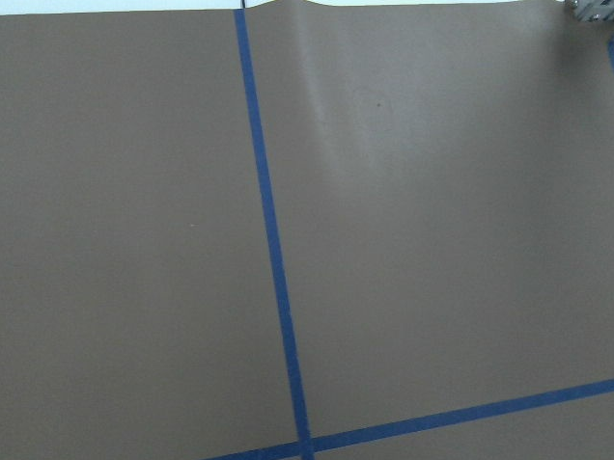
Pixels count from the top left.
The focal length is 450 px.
Can you measure the point at (x=218, y=367) to the point at (x=92, y=20) (centimeters)? Return JSON. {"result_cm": 33.4}
What depth would a depth sensor at the camera report for the point at (x=237, y=81) (centimeters)? Return JSON. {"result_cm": 41.7}
Is the distance from the camera to the point at (x=218, y=367) smaller than the distance from the camera to the point at (x=540, y=113)? Return JSON. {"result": true}
If I'm looking through this camera, how far away is the point at (x=92, y=20) (centimeters)? Return JSON. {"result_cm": 41.4}
Guess how far the point at (x=550, y=114) is from the lens. Report lengths in centimeters. Return JSON. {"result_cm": 45.3}
Along the viewing direction, how far away is the point at (x=556, y=174) (centimeters)? Return JSON. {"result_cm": 43.4}
Estimate the real-world distance between the point at (x=556, y=174) and the point at (x=237, y=81). Report lengths in centimeters. Return JSON. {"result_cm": 31.7}
